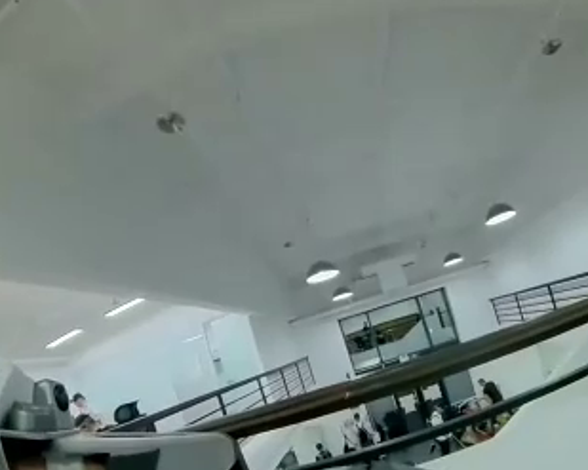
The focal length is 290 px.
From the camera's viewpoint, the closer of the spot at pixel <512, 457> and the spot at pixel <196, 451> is the spot at pixel <196, 451>.
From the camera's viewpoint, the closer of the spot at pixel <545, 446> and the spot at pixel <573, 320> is the spot at pixel <545, 446>.
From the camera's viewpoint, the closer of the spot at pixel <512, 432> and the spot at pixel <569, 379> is the spot at pixel <512, 432>.
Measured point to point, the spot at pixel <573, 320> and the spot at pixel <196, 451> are 1065 millimetres apart.
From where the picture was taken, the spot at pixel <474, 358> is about 660 millimetres away.
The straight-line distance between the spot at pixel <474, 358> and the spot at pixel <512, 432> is 247 millimetres.
